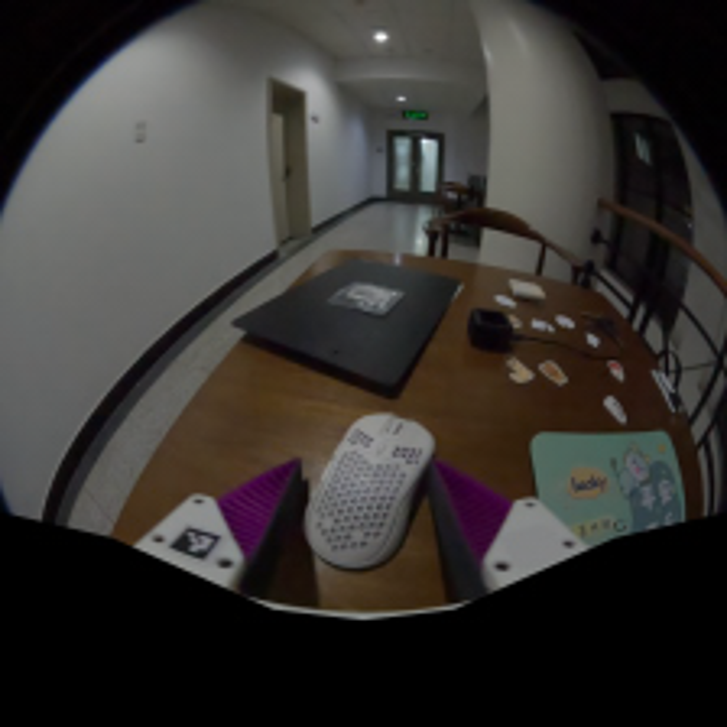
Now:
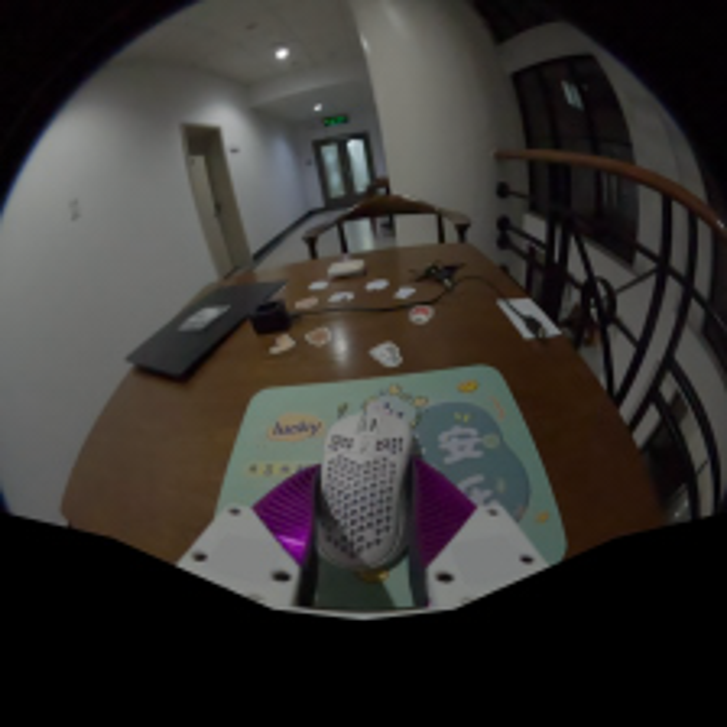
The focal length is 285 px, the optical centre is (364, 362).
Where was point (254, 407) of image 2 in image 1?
[538, 454]
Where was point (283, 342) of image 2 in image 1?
[520, 369]
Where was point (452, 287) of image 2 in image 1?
[622, 346]
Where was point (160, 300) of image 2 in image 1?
[214, 252]
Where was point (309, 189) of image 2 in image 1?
[375, 176]
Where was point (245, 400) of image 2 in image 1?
[524, 444]
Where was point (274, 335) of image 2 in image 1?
[501, 356]
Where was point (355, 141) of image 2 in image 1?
[430, 140]
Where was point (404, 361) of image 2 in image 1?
[628, 419]
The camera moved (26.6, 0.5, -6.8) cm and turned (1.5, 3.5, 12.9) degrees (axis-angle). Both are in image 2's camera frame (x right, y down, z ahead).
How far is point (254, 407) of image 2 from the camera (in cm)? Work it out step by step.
Same point in image 1: (538, 454)
Lens distortion: too large to triangulate
Depth by eye ≈ 27.6 cm
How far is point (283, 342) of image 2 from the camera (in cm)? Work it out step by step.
Same point in image 1: (520, 369)
Lens distortion: too large to triangulate
Depth by eye ≈ 37.1 cm
